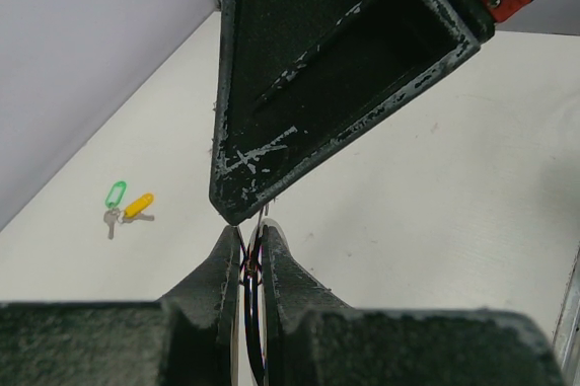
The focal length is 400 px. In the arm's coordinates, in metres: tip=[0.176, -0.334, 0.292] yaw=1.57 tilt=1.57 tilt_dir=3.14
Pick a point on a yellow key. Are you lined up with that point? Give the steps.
Yellow key: at (146, 200)
Spot straight below the gripper: (256, 234)
Error right in the image: about -0.245 m
Error up in the image: about 0.266 m
Image right, in the arm's axes = (cos(yaw), sin(yaw)) = (cos(1.57), sin(1.57)) = (0.001, 1.000)
Image up, in the arm's axes = (-sin(yaw), cos(yaw)) = (-1.000, 0.001)
Move = error right * image right + error up * image up = -0.245 * (0.001, 1.000) + 0.266 * (-1.000, 0.001) = (-0.266, -0.245) m
Target = tip + move = (0.176, -0.334) + (-0.266, -0.245) = (-0.090, -0.579) m
Length of the move = sqrt((-0.266)^2 + (-0.245)^2) = 0.362 m
Lined up (within 0.02 m)? 0.362 >= 0.02, so no
